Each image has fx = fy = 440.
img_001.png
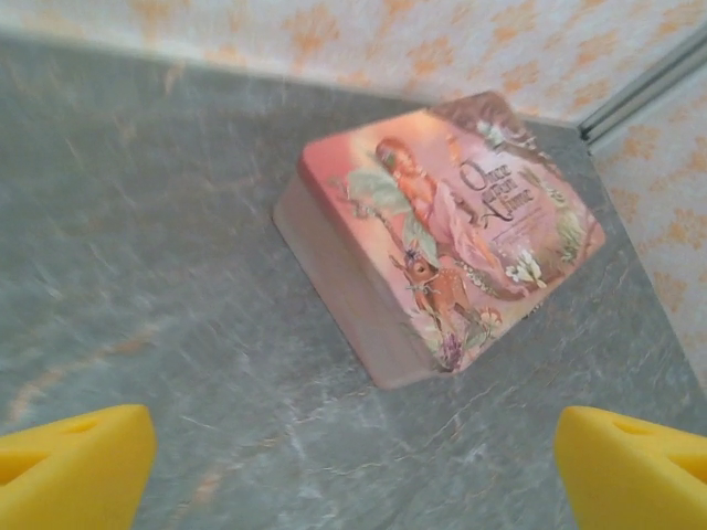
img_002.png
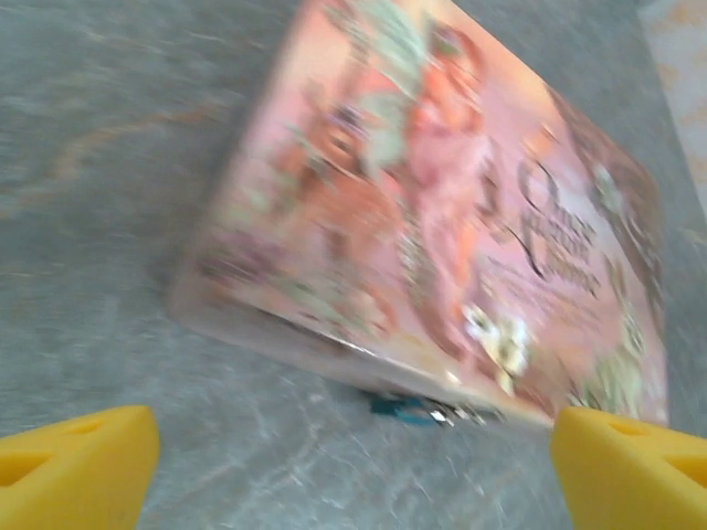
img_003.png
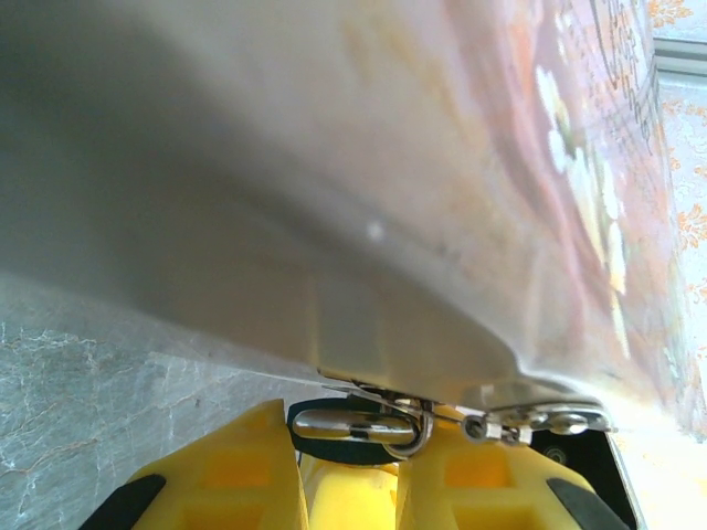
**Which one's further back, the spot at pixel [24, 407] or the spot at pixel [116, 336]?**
spot at pixel [116, 336]

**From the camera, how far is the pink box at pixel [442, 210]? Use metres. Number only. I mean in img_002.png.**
0.174

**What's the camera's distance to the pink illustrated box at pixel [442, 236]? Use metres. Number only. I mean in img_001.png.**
0.307

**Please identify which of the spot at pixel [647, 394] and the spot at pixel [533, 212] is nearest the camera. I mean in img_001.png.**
spot at pixel [533, 212]

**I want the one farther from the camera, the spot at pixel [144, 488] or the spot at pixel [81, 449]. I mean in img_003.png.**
spot at pixel [81, 449]

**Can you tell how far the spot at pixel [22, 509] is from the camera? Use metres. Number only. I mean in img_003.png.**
0.192

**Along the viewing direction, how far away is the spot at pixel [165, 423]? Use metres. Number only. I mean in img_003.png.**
0.253

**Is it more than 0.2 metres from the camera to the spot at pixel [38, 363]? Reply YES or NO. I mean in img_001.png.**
YES.

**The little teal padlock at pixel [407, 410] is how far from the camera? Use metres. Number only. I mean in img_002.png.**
0.200

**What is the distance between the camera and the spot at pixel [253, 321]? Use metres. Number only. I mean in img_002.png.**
0.144

